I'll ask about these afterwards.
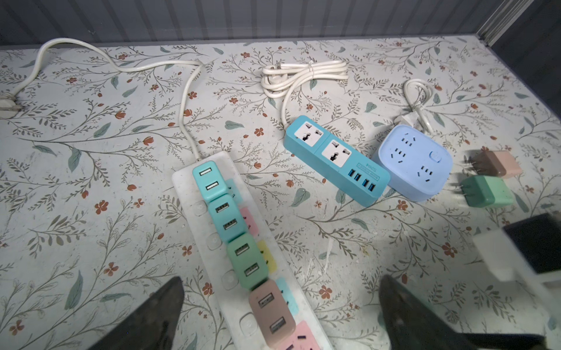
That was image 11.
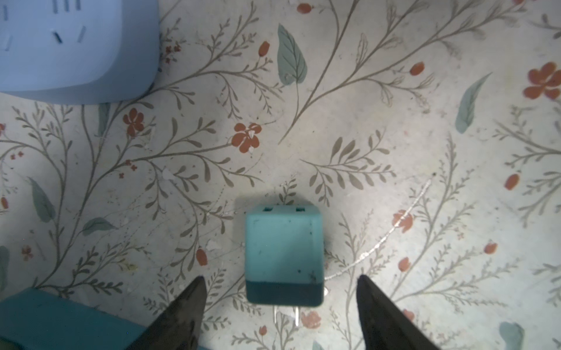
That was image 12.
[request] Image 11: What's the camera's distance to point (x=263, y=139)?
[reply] Point (x=263, y=139) lies at roughly 32.4 cm from the camera.
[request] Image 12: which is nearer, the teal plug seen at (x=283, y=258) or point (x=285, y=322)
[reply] Of the teal plug seen at (x=283, y=258) and point (x=285, y=322), the one in front from the camera's view is the teal plug seen at (x=283, y=258).
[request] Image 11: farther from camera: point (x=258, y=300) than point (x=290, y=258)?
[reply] No
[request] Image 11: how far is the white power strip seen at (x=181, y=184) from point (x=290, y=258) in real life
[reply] The segment joining point (x=290, y=258) and the white power strip seen at (x=181, y=184) has a length of 16.0 cm.
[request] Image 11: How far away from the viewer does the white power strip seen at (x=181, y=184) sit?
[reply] The white power strip seen at (x=181, y=184) is at a depth of 24.6 cm.
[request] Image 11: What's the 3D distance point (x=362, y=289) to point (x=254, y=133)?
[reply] The Euclidean distance from point (x=362, y=289) to point (x=254, y=133) measures 25.6 cm.
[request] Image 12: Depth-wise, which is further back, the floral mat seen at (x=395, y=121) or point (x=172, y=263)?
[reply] Comparing how far the floral mat seen at (x=395, y=121) and point (x=172, y=263) are from the camera, the farther is point (x=172, y=263).
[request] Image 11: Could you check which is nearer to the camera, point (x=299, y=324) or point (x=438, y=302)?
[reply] Of point (x=299, y=324) and point (x=438, y=302), nearest the camera position is point (x=299, y=324).
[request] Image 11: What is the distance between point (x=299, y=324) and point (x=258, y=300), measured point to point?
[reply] The straight-line distance between point (x=299, y=324) and point (x=258, y=300) is 6.4 cm.
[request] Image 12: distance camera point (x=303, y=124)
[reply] The depth at point (x=303, y=124) is 11.8 cm.
